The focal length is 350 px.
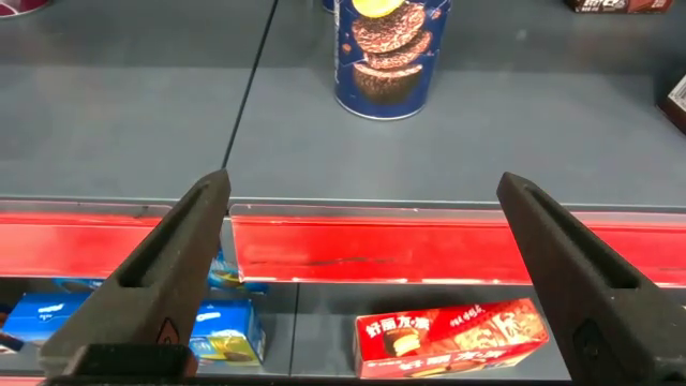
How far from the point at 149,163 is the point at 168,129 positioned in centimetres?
3.1

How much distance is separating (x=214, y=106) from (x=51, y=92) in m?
0.127

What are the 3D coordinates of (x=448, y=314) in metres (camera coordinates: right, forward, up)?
(0.135, 0.437, -0.154)

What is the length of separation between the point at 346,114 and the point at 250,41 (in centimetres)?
12.5

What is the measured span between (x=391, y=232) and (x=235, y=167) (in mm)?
99

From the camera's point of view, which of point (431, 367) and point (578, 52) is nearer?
point (578, 52)

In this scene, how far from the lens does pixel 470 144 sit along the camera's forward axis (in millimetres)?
217

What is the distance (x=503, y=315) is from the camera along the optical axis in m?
0.432

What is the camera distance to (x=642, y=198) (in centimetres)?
18.7

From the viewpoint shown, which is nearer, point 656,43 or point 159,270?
point 159,270

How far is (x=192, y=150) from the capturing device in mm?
217

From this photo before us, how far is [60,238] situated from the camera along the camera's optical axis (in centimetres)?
20.3

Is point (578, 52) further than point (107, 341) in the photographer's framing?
Yes

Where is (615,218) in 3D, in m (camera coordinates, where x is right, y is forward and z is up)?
(0.145, 0.183, -0.014)

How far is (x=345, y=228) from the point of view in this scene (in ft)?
0.620

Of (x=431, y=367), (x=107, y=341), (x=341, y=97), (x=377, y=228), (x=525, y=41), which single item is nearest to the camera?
(x=107, y=341)

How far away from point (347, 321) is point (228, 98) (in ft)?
1.362

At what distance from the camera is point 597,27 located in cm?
30.7

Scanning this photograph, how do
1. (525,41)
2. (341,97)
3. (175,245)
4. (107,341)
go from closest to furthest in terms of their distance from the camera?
(107,341)
(175,245)
(341,97)
(525,41)

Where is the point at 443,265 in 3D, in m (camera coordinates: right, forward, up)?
(0.058, 0.197, -0.042)

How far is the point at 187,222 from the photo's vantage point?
0.094 meters

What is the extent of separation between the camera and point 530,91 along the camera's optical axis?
9.84 inches

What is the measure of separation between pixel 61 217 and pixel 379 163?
0.615 feet
